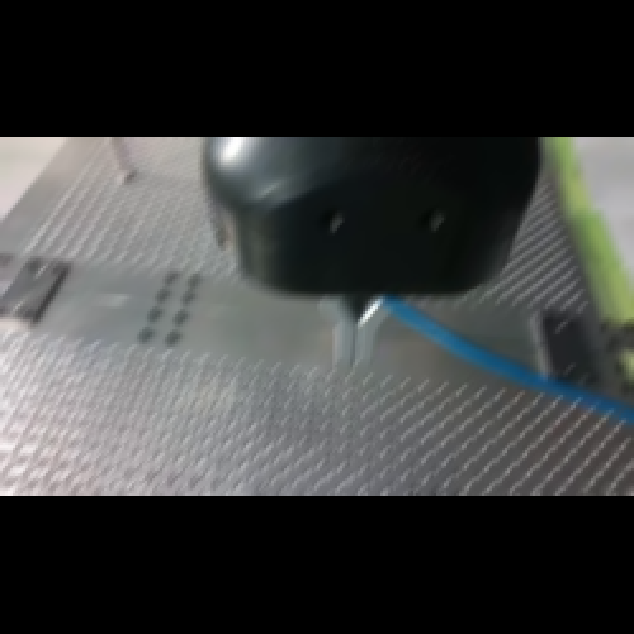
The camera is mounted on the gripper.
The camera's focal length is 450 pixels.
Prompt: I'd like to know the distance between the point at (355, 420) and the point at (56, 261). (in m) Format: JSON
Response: {"estimate_m": 0.421}

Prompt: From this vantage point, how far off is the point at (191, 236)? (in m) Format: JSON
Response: {"estimate_m": 0.613}

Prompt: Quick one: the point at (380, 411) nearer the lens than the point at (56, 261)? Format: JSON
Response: {"estimate": true}

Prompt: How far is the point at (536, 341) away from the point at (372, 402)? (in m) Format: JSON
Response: {"estimate_m": 0.212}

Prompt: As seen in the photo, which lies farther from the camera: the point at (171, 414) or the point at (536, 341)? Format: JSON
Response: {"estimate": "point at (536, 341)"}

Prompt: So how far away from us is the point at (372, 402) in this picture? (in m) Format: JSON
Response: {"estimate_m": 0.471}

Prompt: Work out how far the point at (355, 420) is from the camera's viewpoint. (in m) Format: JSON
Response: {"estimate_m": 0.461}

